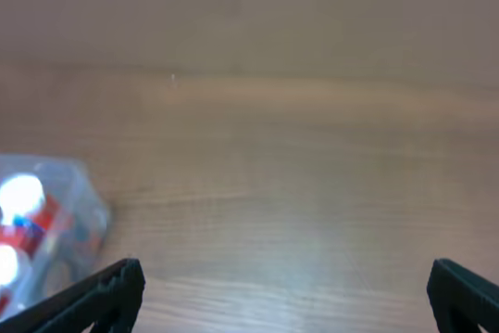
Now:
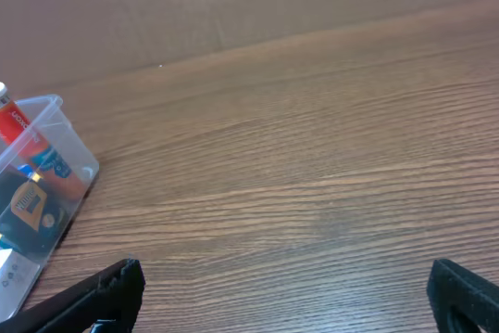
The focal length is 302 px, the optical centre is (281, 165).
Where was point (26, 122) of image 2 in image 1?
[54, 205]
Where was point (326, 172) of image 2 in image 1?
[318, 282]
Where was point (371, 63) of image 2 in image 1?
[381, 151]
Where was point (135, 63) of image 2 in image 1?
[146, 67]
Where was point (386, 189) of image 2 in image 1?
[363, 317]
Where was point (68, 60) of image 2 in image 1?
[74, 49]
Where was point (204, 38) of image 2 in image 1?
[223, 61]
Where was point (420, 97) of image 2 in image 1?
[414, 214]
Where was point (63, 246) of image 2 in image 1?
hidden
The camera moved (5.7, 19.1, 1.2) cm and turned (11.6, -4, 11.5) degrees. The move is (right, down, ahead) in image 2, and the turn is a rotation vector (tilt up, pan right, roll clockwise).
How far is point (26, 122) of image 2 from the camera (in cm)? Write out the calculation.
In image 1: (54, 205)
Lens distortion: small
Corrected for the turn = (54, 205) rotated by (-11.6, 4, -11.5) degrees = (91, 310)
Parallax in y = 310 - 122 = 188 px
Pixels from centre = 310 - 165 = 145 px
Depth = (focal length * move down - pixels from centre * move ahead) / parallax = (302 * 19.1 - 145 * 1.2) / 188 = (5768.2 - 174) / 188 = 5594.2 / 188 = 29.8 cm
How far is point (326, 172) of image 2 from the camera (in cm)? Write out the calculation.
In image 1: (318, 282)
Lens distortion: small
Corrected for the turn = (318, 282) rotated by (-11.6, 4, -11.5) degrees = (377, 348)
Parallax in y = 348 - 172 = 176 px
Pixels from centre = 348 - 165 = 183 px
Depth = (focal length * move down - pixels from centre * move ahead) / parallax = (302 * 19.1 - 183 * 1.2) / 176 = (5768.2 - 219.6) / 176 = 5548.6 / 176 = 31.5 cm
